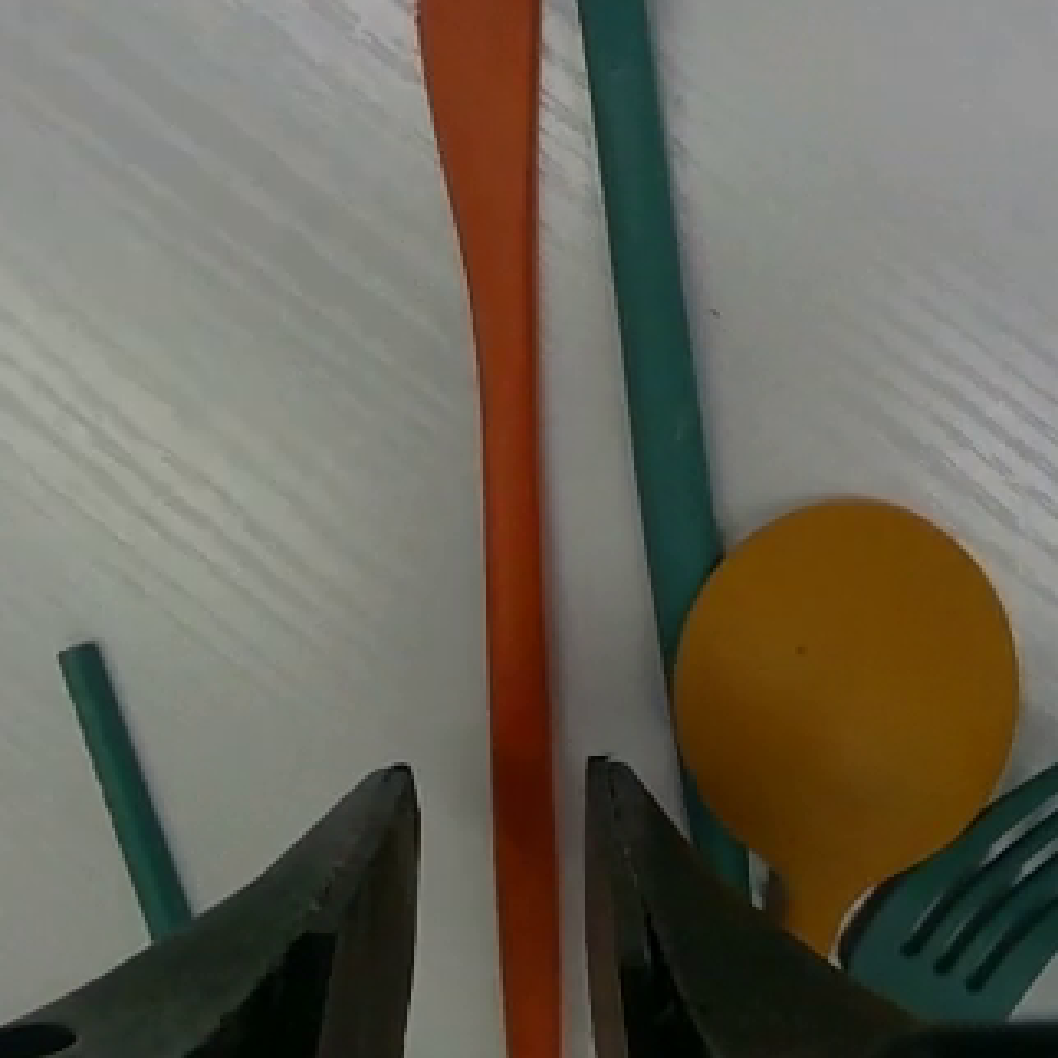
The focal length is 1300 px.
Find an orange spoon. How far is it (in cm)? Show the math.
Location: (849, 675)
Endpoints: (716, 814), (979, 566)
Span in pixels = sqrt((979 - 716)**2 + (814 - 566)**2) = 361 px
Physical span ~ 4.2 cm
Depth = focal length * physical span / span in pixels = 1300 * 4.2 / 361 = 15.1 cm
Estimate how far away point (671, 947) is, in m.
0.09
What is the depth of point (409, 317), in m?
0.15
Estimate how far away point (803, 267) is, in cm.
14.5
